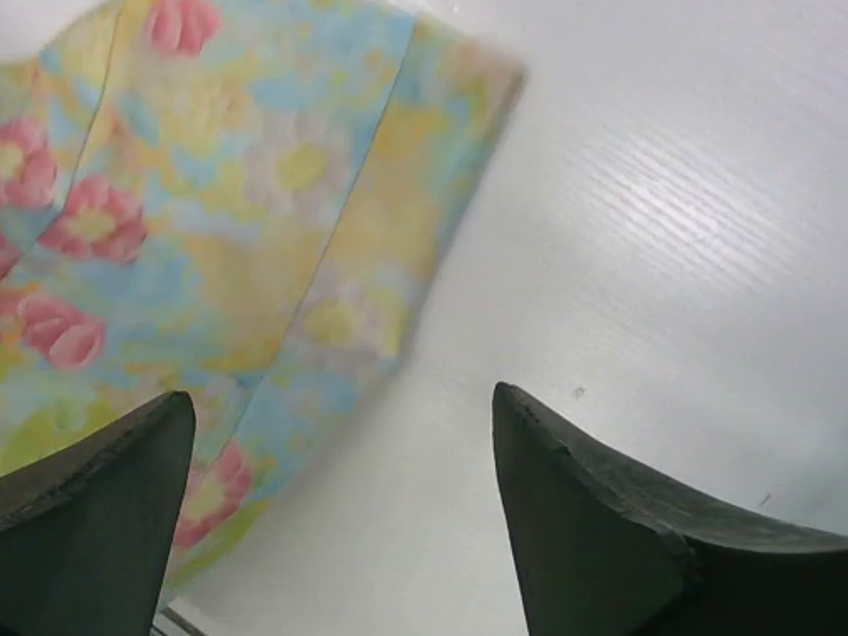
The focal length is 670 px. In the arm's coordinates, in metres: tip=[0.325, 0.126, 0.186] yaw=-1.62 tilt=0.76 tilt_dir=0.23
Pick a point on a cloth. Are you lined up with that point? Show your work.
Cloth: pixel (205, 198)
Going straight down, the gripper lands at: (445, 307)
Gap right in the picture ≈ -0.112 m
Gap up in the picture ≈ 0.051 m
Picture right, in the arm's axes = (cos(yaw), sin(yaw)) = (cos(-1.62), sin(-1.62)) = (-0.049, -0.999)
Picture up, in the arm's axes = (-sin(yaw), cos(yaw)) = (0.999, -0.049)
Move = gap right × picture right + gap up × picture up = -0.112 × (-0.049, -0.999) + 0.051 × (0.999, -0.049) = (0.056, 0.109) m
New position = tip + move = (0.325, 0.126) + (0.056, 0.109) = (0.381, 0.235) m
Length of the move = √(0.056² + 0.109²) = 0.123 m
Lined up (within 0.02 m)? 0.123 ≥ 0.02, so no
